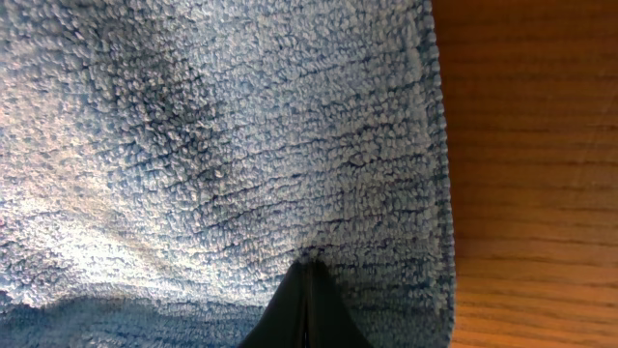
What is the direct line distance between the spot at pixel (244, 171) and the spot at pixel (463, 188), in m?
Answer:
It's about 0.056 m.
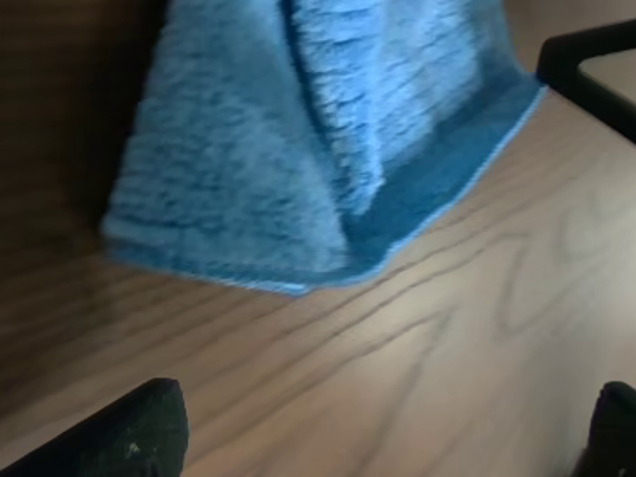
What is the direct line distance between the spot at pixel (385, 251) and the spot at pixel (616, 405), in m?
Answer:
It's about 0.068 m.
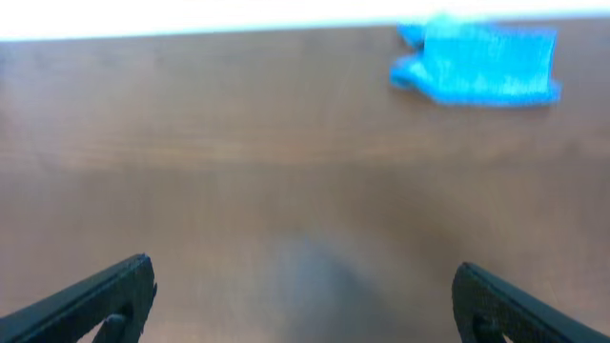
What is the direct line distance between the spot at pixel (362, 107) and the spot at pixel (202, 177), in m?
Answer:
It's about 0.210 m.
